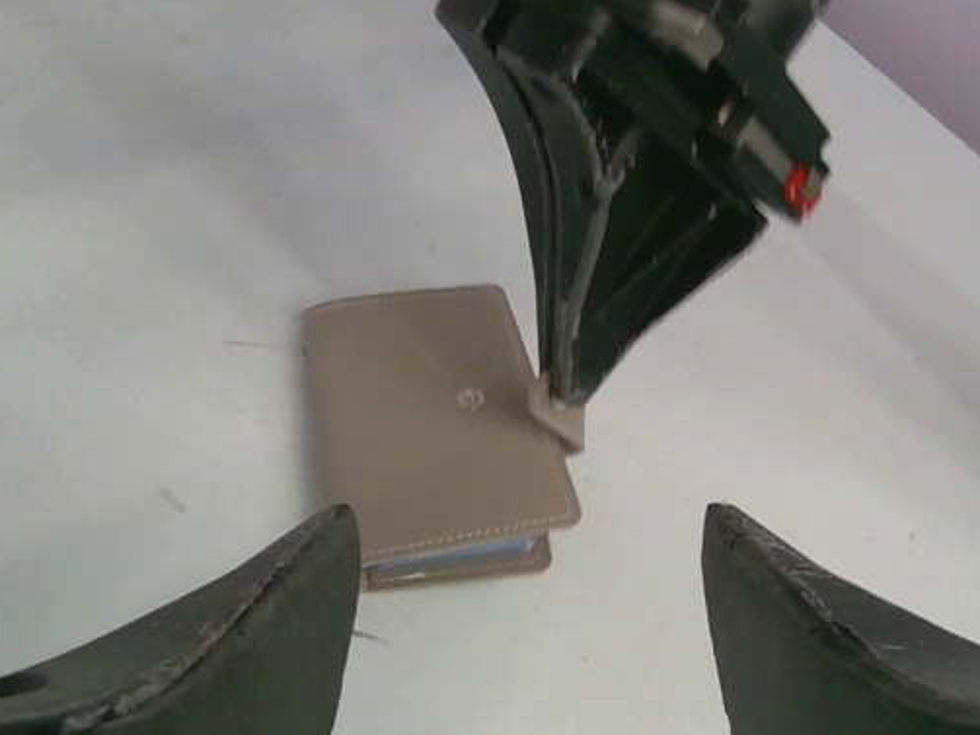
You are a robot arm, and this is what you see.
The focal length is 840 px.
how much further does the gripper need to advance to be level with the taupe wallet 8.3 cm
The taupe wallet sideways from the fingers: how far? left: 3.0 cm
